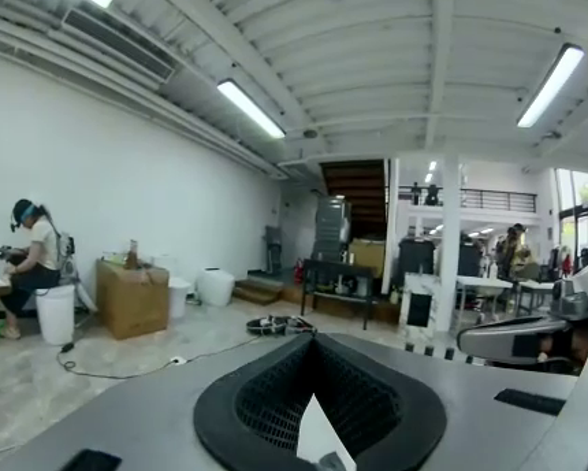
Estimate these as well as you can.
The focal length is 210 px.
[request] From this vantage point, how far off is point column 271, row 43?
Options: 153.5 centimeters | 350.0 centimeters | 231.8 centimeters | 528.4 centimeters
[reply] 153.5 centimeters
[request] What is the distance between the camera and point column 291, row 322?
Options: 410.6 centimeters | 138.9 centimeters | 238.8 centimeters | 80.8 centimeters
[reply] 238.8 centimeters
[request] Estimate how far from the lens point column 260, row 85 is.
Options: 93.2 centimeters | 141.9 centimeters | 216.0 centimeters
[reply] 216.0 centimeters
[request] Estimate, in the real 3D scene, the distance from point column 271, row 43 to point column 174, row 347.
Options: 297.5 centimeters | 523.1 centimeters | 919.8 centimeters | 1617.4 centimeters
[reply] 297.5 centimeters
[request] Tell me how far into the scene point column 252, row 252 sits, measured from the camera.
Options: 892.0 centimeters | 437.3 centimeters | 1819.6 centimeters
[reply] 437.3 centimeters
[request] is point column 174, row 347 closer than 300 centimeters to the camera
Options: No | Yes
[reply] Yes
